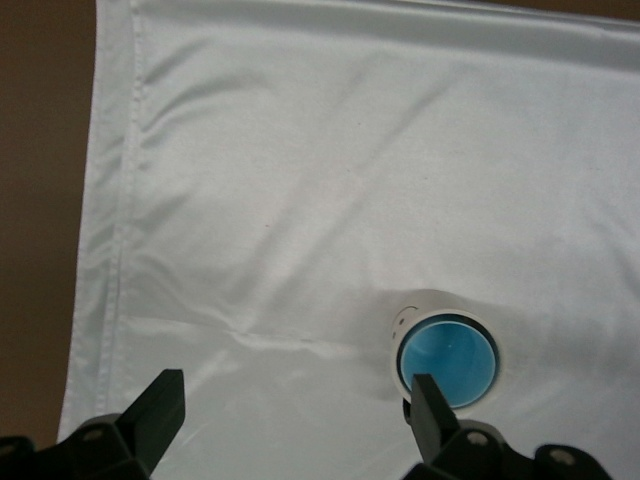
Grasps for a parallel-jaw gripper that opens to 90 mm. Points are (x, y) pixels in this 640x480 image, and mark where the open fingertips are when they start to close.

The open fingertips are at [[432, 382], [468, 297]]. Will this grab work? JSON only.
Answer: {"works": true}

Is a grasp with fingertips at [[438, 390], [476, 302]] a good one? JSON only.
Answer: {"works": true}

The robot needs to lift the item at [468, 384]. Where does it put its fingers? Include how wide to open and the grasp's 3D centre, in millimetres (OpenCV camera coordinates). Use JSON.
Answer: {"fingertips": [[419, 378], [489, 313]], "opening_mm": 87, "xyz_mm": [118, 92, 350]}

